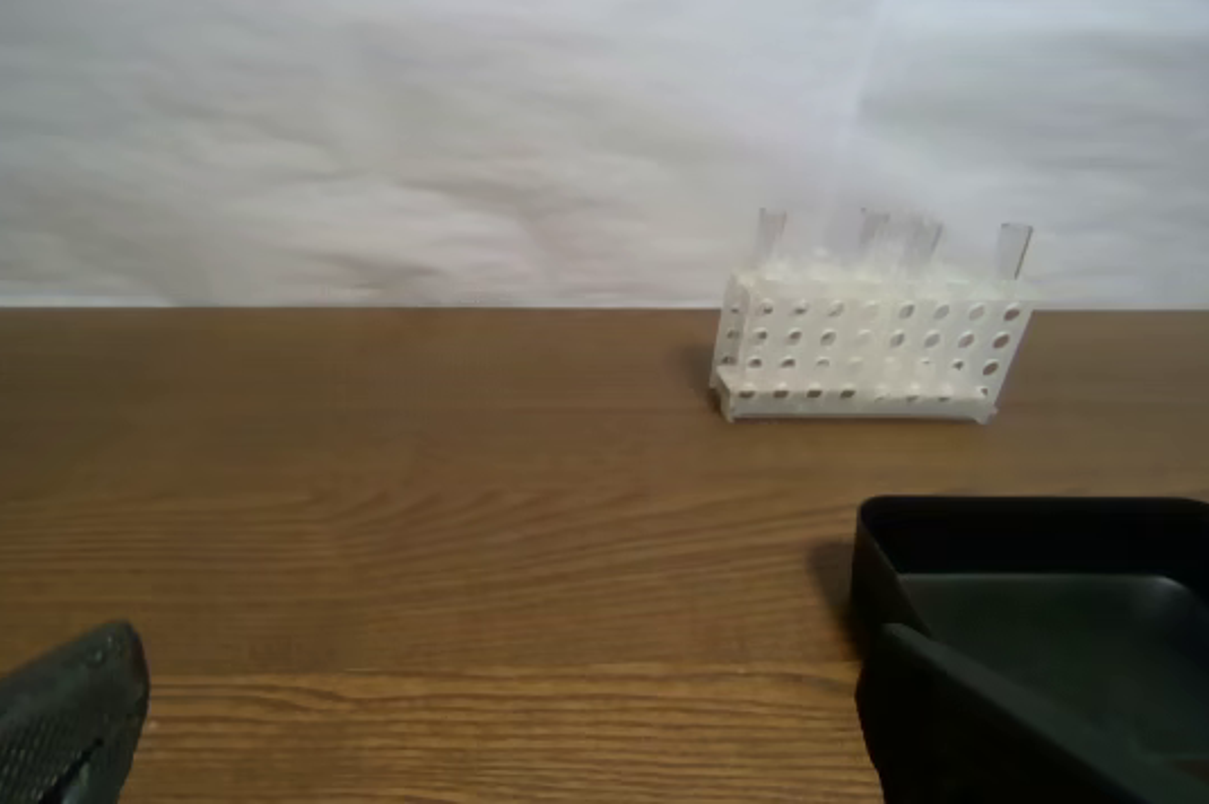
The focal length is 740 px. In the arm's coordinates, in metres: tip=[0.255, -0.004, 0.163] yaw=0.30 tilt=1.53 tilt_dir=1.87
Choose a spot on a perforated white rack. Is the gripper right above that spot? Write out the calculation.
Perforated white rack: at (877, 337)
Where the gripper would land: below the picture
Error right in the picture ≈ 0.220 m
Error up in the picture ≈ 0.369 m
Picture right, in the arm's axes = (cos(yaw), sin(yaw)) = (cos(0.30), sin(0.30)) = (0.955, 0.296)
Picture up, in the arm's axes = (-sin(yaw), cos(yaw)) = (-0.296, 0.955)
Move = error right × picture right + error up × picture up = 0.220 × (0.955, 0.296) + 0.369 × (-0.296, 0.955) = (0.101, 0.418) m
Goal = tip + move = (0.255, -0.004) + (0.101, 0.418) = (0.356, 0.414) m
Length of the move = √(0.101² + 0.418²) = 0.430 m
Lined up (within 0.02 m)? 0.430 ≥ 0.02, so no
